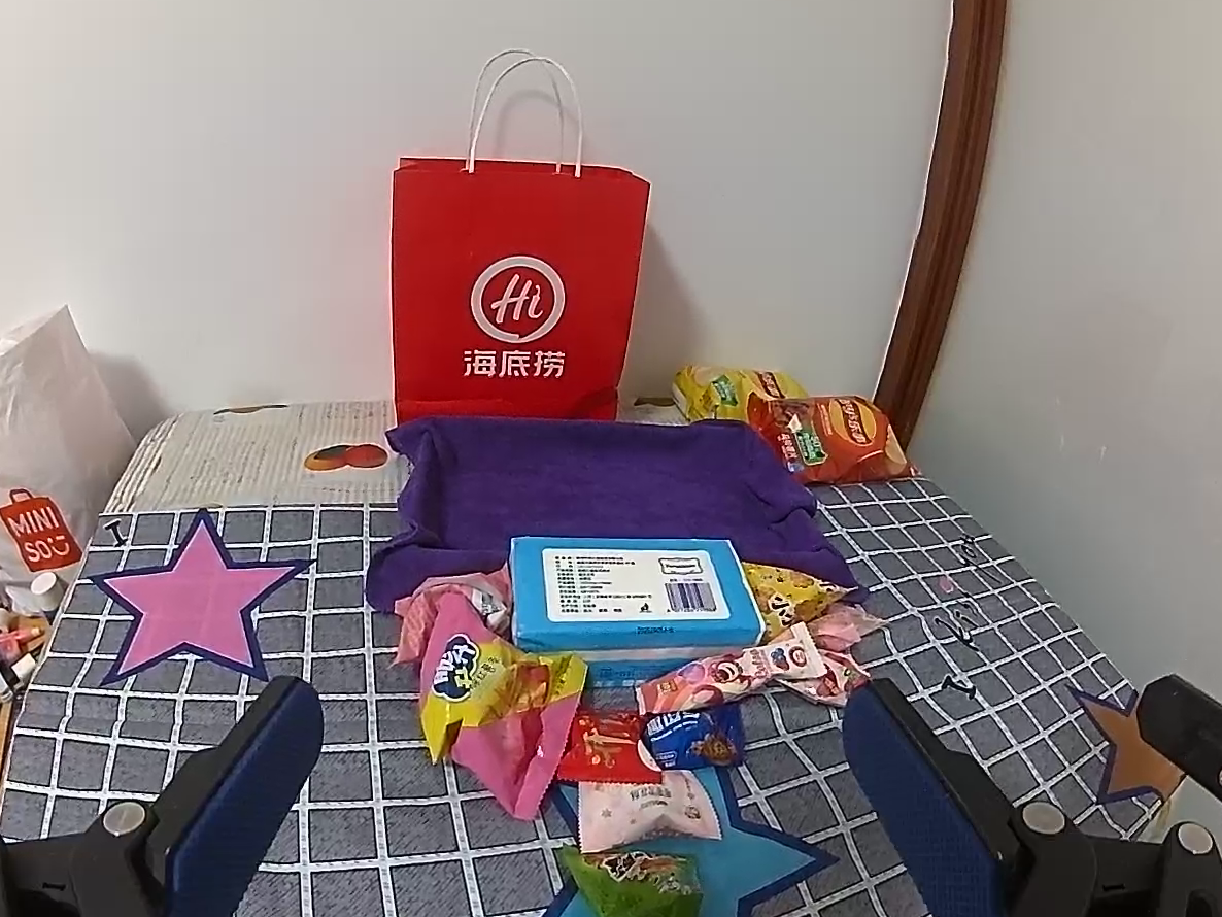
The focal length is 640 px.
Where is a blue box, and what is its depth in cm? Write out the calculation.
Pixel: (636, 607)
Opposite edges: (514, 611), (757, 611)
Apparent size = 757 - 514 = 243 px
Real size ≈ 15.6 cm
Depth = focal length · real size / apparent size = 640 · 15.6 / 243 = 41.1 cm
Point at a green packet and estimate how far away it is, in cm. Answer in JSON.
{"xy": [647, 895], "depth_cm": 24.1}
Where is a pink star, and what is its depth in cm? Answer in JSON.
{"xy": [195, 603], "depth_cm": 40.9}
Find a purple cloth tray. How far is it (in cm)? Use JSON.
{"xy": [487, 481], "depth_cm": 57.8}
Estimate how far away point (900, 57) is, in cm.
59.4
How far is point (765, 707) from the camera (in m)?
0.40
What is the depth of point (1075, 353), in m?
0.58
